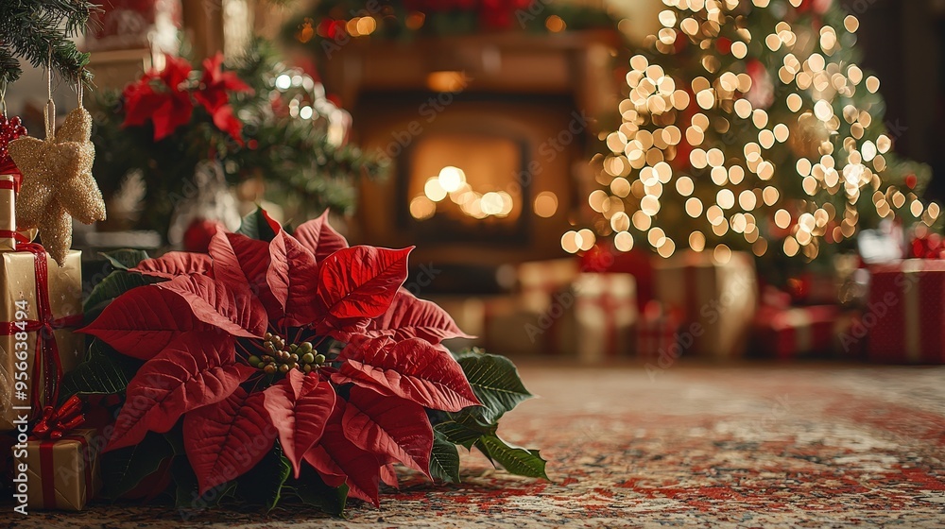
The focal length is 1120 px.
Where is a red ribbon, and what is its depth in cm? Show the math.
Location: (55, 435)
Opposite edges: (51, 506), (70, 397)
Size in pixels = √((70 − 51)² + (506 − 397)²) = 111 px
True size ≈ 8.3 cm
Distance from the camera = focal length × true size / size in pixels = 1120 × 8.3 / 111 = 83.7 cm
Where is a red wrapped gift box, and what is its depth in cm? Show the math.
Location: (796, 331)
Opposite edges: (755, 334), (835, 326)
Size in pixels = √((835 − 755)² + (334 − 326)²) = 80 px
True size ≈ 17.5 cm
Distance from the camera = focal length × true size / size in pixels = 1120 × 17.5 / 80 = 245.0 cm
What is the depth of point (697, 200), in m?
2.79
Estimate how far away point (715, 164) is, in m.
2.80
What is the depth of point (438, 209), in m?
3.17
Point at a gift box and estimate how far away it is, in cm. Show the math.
Location: (710, 300)
Opposite edges: (681, 252), (741, 355)
Size in pixels = √((741 − 681)² + (355 − 252)²) = 119 px
True size ≈ 26.0 cm
Distance from the camera = focal length × true size / size in pixels = 1120 × 26.0 / 119 = 244.7 cm
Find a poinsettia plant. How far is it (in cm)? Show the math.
Location: (286, 373)
Opposite edges: (90, 350), (528, 396)
Size in pixels = √((528 − 90)² + (396 − 350)²) = 440 px
True size ≈ 33.1 cm
Distance from the camera = focal length × true size / size in pixels = 1120 × 33.1 / 440 = 84.3 cm
